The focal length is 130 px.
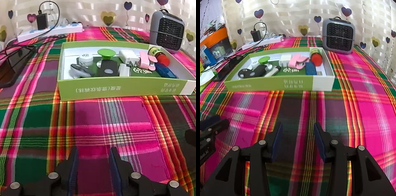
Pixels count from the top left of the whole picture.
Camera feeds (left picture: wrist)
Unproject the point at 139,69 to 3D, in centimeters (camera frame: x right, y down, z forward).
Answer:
(8.3, -6.0, 24.7)

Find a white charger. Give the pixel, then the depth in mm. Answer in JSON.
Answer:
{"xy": [127, 56], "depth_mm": 239}

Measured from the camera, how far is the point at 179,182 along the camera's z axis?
0.316 feet

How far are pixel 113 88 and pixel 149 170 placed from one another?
0.109 m

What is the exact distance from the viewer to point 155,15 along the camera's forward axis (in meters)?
0.293

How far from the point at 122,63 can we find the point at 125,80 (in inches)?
4.36

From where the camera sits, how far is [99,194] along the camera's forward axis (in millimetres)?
91

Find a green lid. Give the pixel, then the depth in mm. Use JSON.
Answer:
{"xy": [106, 52], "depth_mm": 222}

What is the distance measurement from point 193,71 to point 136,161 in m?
0.327

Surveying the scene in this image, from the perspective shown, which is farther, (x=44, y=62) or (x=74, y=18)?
(x=74, y=18)

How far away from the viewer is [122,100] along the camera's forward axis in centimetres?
17.9

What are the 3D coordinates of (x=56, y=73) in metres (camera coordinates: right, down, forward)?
(-0.073, -0.046, 0.221)

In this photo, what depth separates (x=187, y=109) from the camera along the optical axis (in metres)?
0.178

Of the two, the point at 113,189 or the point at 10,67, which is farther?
the point at 10,67

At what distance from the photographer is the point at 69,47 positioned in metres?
0.256

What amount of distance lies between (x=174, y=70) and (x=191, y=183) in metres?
0.233

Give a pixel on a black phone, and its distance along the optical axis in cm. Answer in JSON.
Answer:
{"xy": [9, 70], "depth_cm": 22.3}

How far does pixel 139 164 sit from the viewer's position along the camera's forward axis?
0.373 ft

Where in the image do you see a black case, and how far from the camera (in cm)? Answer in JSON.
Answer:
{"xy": [108, 70], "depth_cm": 18.8}

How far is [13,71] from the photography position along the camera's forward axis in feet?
0.712

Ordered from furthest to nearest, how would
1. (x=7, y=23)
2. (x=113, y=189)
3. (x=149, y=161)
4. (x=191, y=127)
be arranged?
(x=7, y=23) > (x=191, y=127) > (x=149, y=161) > (x=113, y=189)

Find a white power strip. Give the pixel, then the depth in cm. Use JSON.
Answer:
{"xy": [51, 32], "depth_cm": 41.2}
